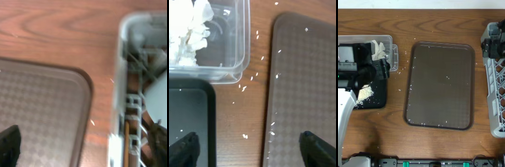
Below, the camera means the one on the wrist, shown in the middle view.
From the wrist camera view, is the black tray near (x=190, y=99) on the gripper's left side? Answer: yes
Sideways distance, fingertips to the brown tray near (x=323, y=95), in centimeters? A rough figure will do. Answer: right: 16 cm
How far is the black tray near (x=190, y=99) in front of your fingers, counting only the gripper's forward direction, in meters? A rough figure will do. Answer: 0.14 m
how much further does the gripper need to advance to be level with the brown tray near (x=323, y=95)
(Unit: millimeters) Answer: 211 mm
